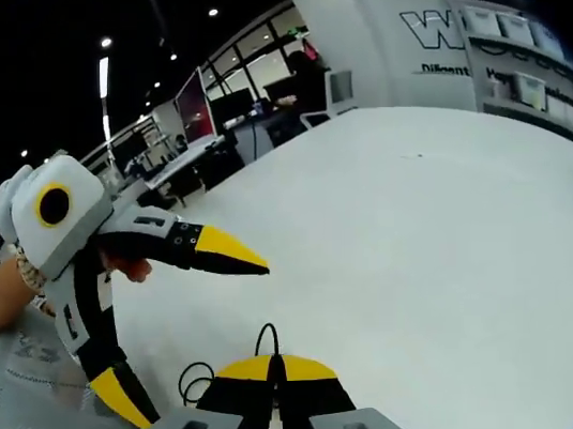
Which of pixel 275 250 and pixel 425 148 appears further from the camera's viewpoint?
pixel 425 148

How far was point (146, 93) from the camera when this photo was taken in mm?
3406

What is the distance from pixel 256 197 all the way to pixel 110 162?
4.962 meters

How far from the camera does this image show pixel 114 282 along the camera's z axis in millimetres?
382

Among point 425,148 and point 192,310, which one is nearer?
point 192,310

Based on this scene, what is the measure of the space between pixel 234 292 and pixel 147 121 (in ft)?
16.988

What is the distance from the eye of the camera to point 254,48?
292.9 centimetres

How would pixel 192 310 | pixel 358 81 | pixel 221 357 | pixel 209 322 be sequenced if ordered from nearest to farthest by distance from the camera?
1. pixel 221 357
2. pixel 209 322
3. pixel 192 310
4. pixel 358 81

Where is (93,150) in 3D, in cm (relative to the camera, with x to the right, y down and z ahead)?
(-399.7, -153.0, 336.2)

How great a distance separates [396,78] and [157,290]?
6.581ft

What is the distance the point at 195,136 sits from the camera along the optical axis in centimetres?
73.9

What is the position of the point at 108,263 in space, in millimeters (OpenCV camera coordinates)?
(-149, 36, 144)

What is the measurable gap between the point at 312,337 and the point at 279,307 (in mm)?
51

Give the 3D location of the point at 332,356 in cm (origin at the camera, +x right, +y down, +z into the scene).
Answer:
(3.8, 11.1, 15.0)

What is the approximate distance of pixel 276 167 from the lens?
0.571 meters

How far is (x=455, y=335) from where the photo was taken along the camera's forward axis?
4.79 inches

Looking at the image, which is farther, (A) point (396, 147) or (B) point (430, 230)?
(A) point (396, 147)

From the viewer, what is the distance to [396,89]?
4.903 ft

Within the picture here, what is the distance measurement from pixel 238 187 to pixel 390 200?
1.205ft

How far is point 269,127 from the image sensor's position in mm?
1924

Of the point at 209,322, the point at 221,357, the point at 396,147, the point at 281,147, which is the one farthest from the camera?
the point at 281,147

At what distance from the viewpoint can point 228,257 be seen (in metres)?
0.137

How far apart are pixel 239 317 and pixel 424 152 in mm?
446
